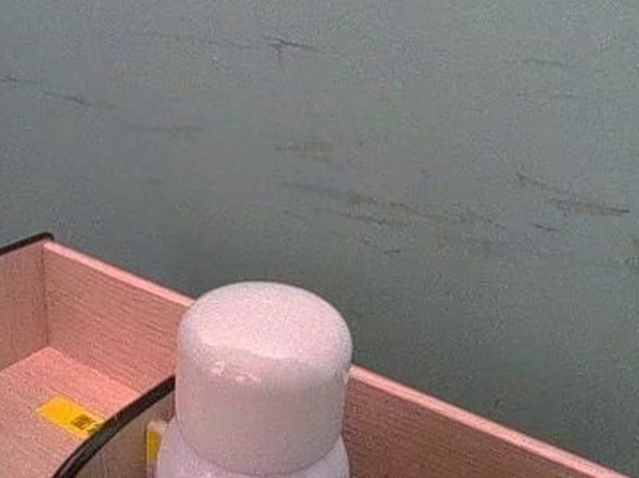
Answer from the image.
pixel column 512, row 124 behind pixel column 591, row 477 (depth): 7.2 centimeters
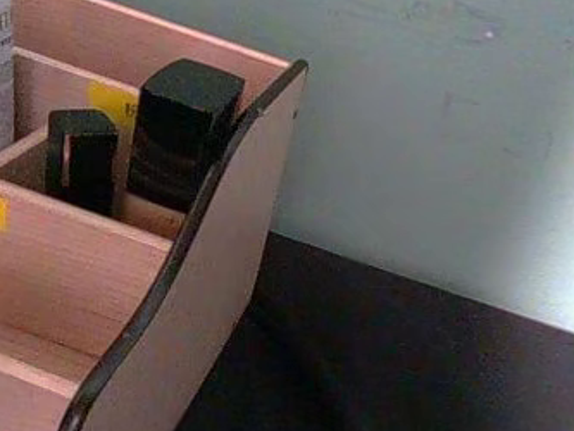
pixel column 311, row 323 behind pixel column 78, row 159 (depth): 12.0 centimeters
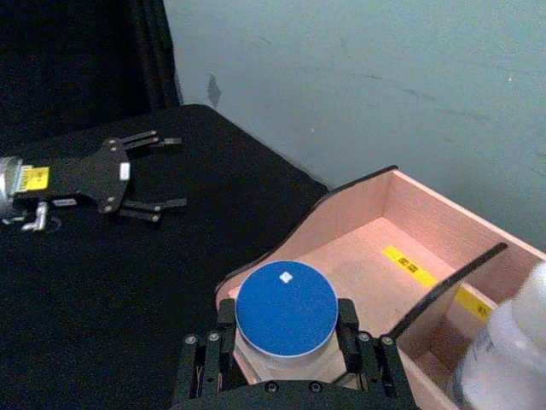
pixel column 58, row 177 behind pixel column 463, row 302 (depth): 8.8 centimeters
